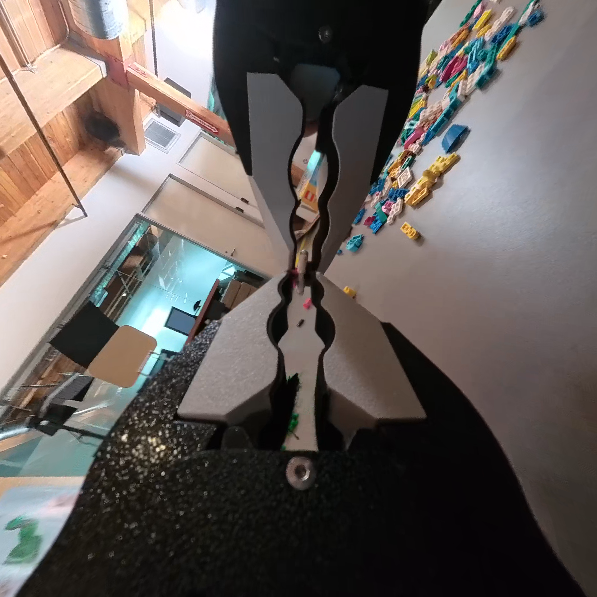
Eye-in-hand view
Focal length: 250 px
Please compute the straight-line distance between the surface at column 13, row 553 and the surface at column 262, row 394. approx. 533 millimetres
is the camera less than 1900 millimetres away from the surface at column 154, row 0 no
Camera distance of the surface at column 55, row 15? approx. 2566 millimetres
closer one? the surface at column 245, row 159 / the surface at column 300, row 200 the surface at column 245, row 159
